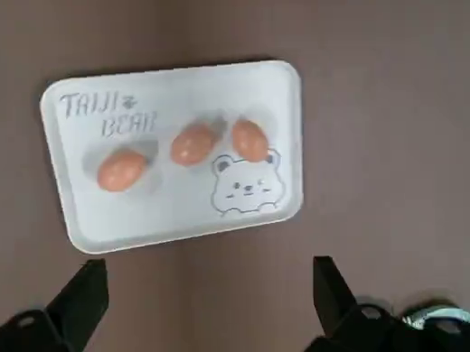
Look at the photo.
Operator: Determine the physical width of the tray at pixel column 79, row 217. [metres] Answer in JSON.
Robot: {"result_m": 0.314}
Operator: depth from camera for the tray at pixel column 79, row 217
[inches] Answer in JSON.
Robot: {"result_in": 17.2}
